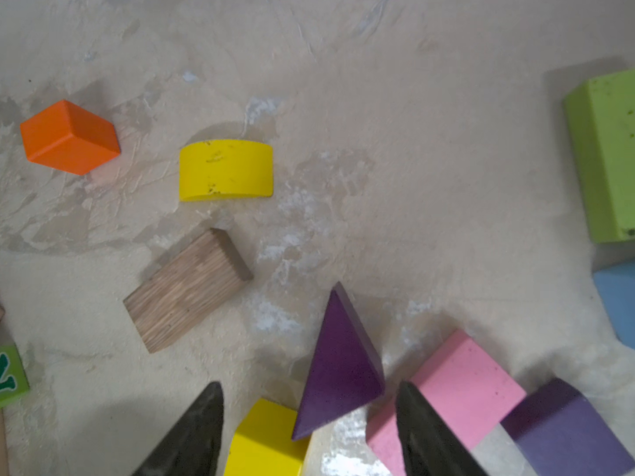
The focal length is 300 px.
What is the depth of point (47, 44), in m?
0.191
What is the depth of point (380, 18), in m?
0.150
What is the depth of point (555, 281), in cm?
12.9
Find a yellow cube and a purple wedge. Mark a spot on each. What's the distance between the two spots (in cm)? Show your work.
Yellow cube: at (263, 449), depth ≈ 11.9 cm
Purple wedge: at (338, 368), depth ≈ 11.6 cm
Offset in the image plane ≈ 4.4 cm
Depth offset = 11.9 − 11.6 = 0.3 cm
Straight-line distance = √(offset in the image plane² + depth offset²) = √(4.4² + 0.3²) = 4.4 cm
